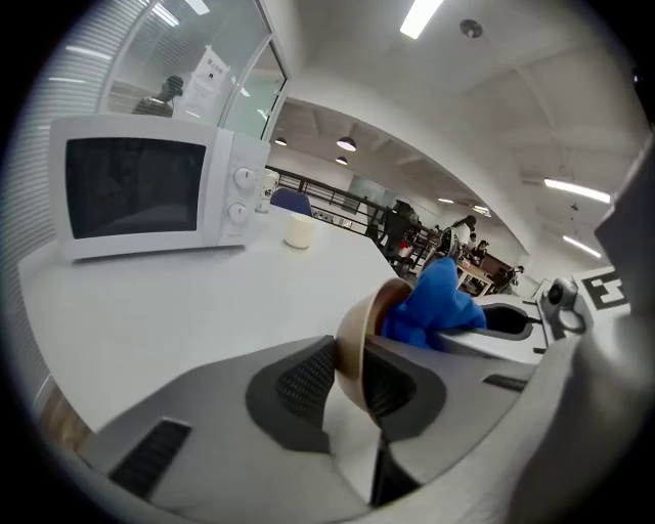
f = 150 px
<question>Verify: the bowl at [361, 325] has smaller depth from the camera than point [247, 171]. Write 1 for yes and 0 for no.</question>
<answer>1</answer>
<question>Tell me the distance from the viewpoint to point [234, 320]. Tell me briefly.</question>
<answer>Seen from the camera, point [234, 320] lies at a depth of 19.1 centimetres.</answer>
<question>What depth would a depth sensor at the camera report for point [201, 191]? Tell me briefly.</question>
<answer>Point [201, 191] has a depth from the camera of 21.4 centimetres.</answer>
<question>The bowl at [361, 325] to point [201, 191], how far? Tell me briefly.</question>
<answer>Measured point to point, the bowl at [361, 325] and point [201, 191] are 33.1 centimetres apart.</answer>
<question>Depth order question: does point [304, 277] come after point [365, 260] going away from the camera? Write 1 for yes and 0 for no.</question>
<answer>0</answer>
